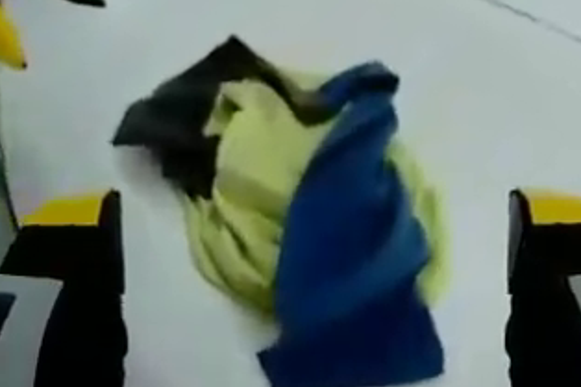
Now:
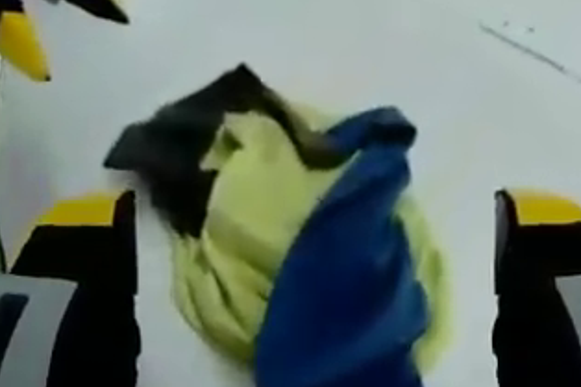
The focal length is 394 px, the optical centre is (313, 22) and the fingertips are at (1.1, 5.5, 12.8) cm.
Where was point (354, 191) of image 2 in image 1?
[346, 138]
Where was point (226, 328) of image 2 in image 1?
[246, 277]
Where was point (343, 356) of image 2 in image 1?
[353, 292]
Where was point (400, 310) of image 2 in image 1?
[401, 244]
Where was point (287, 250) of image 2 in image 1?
[292, 199]
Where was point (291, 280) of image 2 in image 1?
[298, 226]
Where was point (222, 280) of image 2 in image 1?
[238, 233]
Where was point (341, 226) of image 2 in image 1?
[338, 172]
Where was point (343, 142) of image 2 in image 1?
[333, 97]
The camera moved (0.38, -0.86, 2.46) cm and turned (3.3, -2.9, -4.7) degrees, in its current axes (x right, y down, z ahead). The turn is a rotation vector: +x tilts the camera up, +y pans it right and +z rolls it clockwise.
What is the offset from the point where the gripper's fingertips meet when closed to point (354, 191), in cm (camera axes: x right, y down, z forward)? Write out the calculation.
In image 1: (346, 138)
Lens distortion: too large to triangulate
Estimated depth ≈ 21.0 cm
Right of the camera ≈ 2.4 cm
Down from the camera ≈ 9.7 cm
Offset = (right, down, depth) − fingertips = (2.4, 9.7, 21.0) − (1.1, 5.5, 12.8) = (1.3, 4.2, 8.2) cm
Would the fingertips close on that exact spot? no
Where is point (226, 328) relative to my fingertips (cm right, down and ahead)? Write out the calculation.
In image 1: (246, 277)
Lens distortion: too large to triangulate
Estimated depth ≈ 16.5 cm
Right of the camera ≈ -4.8 cm
Down from the camera ≈ 16.9 cm
Offset = (right, down, depth) − fingertips = (-4.8, 16.9, 16.5) − (1.1, 5.5, 12.8) = (-5.9, 11.4, 3.7) cm
Would the fingertips close on that exact spot? no
